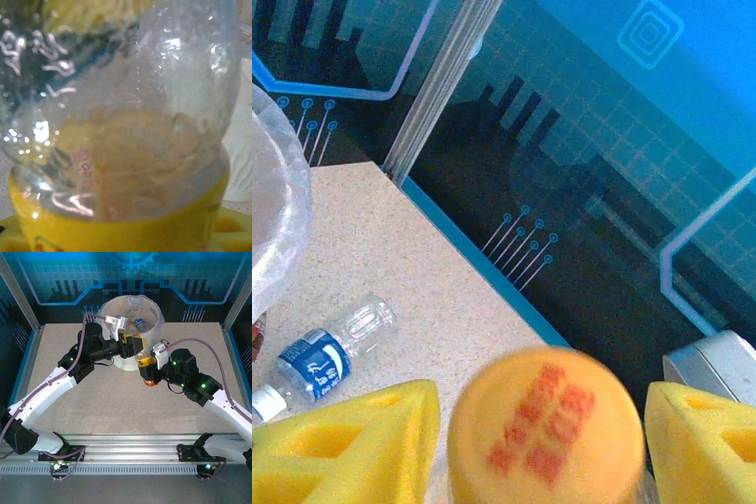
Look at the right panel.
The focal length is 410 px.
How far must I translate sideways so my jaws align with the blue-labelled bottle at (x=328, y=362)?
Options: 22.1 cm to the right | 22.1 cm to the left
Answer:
22.1 cm to the left
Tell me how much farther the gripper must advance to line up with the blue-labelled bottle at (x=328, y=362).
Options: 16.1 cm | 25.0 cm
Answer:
25.0 cm
